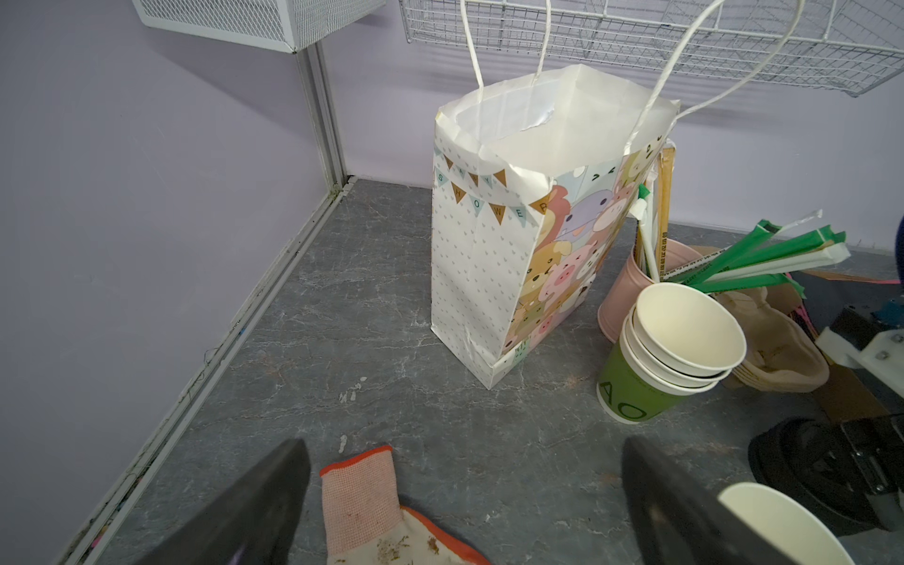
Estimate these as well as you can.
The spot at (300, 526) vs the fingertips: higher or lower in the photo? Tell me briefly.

In the photo, the spot at (300, 526) appears lower than the fingertips.

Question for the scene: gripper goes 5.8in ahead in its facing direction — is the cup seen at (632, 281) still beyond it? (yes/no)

yes

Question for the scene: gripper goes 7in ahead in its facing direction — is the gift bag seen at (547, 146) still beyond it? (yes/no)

yes

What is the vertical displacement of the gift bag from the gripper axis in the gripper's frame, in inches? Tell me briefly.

Moving 2in up aligns it.

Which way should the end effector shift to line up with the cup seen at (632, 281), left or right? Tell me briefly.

Confirmed: right.

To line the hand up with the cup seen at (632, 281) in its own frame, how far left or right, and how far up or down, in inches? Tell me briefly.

Shift 8in right and 3in down.

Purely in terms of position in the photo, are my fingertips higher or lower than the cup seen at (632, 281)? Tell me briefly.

In the photo, the fingertips appear lower than the cup seen at (632, 281).

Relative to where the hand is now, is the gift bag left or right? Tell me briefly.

Right for the gift bag.

